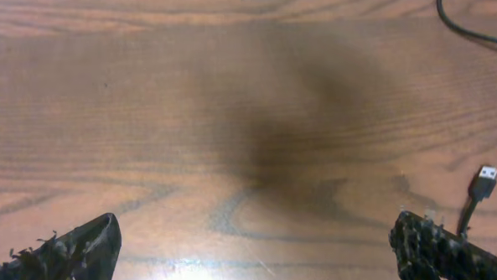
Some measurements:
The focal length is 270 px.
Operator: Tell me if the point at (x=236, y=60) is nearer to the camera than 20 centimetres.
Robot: No.
